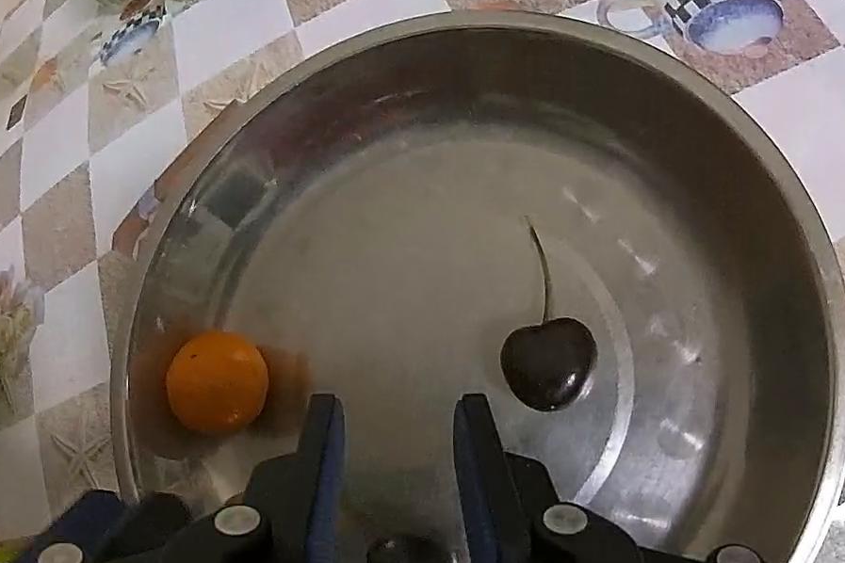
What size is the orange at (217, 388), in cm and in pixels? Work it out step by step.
Actual span ~ 3.6 cm
Edge pixels: (217, 329), (217, 435)
Span in the image = 435 - 329 = 106 px
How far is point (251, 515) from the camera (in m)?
0.080
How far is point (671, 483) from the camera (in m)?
0.146
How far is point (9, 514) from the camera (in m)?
0.240
